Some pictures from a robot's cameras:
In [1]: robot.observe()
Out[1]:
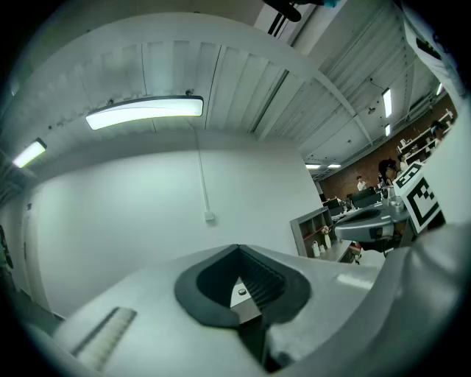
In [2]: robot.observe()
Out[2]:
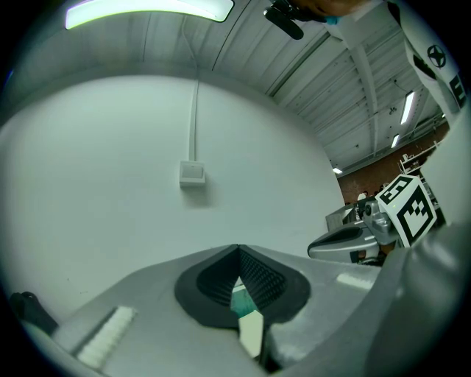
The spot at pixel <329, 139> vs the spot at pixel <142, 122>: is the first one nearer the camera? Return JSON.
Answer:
{"answer": false}
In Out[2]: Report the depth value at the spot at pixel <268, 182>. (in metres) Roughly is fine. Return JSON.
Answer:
{"answer_m": 0.6}
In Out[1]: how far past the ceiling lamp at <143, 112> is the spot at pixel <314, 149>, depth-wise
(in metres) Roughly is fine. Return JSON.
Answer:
{"answer_m": 2.1}
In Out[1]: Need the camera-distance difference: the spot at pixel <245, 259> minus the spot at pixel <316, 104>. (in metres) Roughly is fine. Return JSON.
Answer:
{"answer_m": -1.3}
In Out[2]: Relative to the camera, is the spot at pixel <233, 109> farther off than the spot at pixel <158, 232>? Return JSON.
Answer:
{"answer": true}
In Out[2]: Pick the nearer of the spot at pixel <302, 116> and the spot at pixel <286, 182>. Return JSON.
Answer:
{"answer": "spot at pixel <286, 182>"}
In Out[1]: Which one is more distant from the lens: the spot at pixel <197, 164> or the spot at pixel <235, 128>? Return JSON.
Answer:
{"answer": "spot at pixel <235, 128>"}
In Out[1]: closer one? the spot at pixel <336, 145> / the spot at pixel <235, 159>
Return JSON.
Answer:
{"answer": "spot at pixel <235, 159>"}
